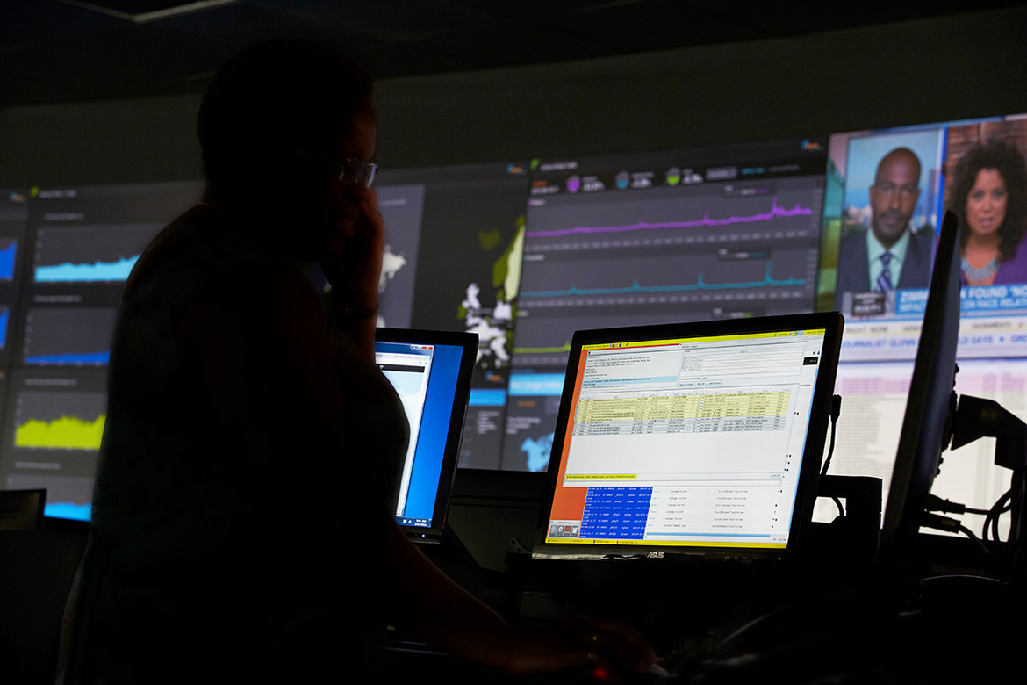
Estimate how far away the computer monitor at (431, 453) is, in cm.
306.6
